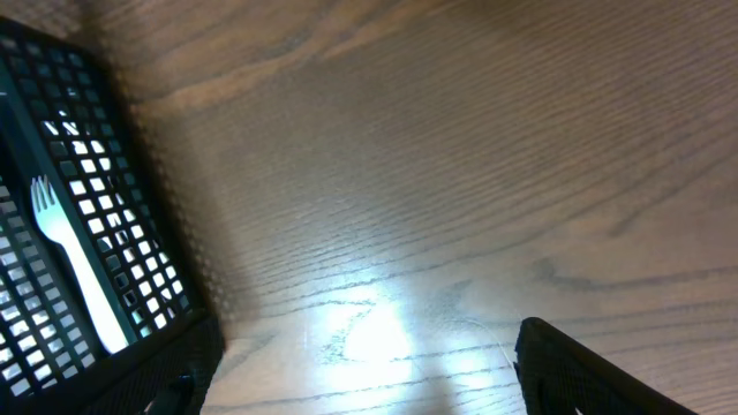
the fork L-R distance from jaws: left 24 centimeters
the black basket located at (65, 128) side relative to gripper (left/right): left
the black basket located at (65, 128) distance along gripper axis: 15 centimeters
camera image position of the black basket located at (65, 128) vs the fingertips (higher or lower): higher
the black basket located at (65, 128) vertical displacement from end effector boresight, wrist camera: up 2 centimeters
